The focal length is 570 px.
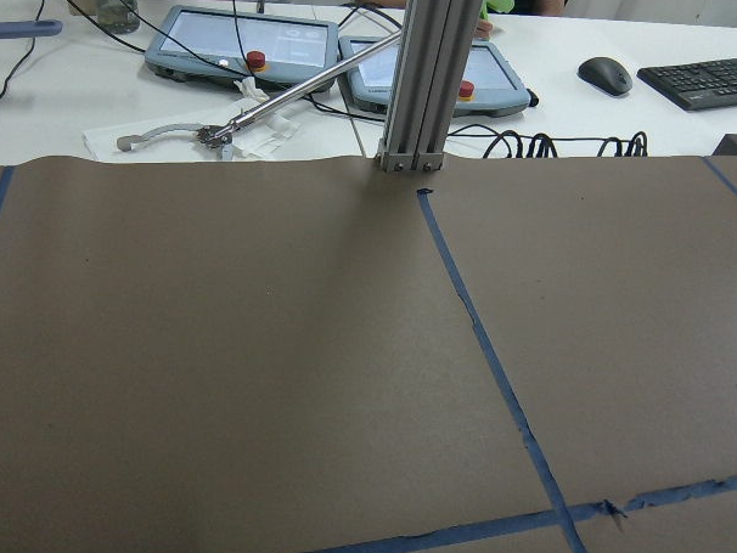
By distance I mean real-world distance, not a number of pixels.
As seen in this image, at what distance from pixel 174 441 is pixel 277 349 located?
0.10m

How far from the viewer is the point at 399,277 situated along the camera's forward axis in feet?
1.66

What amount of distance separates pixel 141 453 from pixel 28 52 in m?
0.80

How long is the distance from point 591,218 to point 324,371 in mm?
352

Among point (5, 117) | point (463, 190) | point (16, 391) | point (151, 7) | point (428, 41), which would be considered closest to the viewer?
point (16, 391)

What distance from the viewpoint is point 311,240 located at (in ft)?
1.72

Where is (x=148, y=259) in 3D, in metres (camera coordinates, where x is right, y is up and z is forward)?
(-0.187, 0.014, 0.480)

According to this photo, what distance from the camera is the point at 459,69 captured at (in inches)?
21.12

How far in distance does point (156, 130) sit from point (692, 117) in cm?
92.0

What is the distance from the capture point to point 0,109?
2.520 feet

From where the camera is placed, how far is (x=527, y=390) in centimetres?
43.9

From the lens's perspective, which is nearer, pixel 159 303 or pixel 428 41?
pixel 159 303

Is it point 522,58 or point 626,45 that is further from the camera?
point 626,45

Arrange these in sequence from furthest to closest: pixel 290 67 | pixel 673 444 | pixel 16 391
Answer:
pixel 290 67
pixel 673 444
pixel 16 391

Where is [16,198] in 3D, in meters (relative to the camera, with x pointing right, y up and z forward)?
(-0.319, 0.071, 0.508)

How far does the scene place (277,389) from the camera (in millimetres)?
410

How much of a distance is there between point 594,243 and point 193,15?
0.79m

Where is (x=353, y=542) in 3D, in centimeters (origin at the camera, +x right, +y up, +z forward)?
(-0.9, -16.2, 34.4)

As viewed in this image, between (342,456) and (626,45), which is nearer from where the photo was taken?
(342,456)

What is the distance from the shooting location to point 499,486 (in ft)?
1.25

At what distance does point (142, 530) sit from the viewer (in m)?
0.33

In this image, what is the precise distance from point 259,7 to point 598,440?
0.98 m

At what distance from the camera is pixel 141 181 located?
0.55 metres
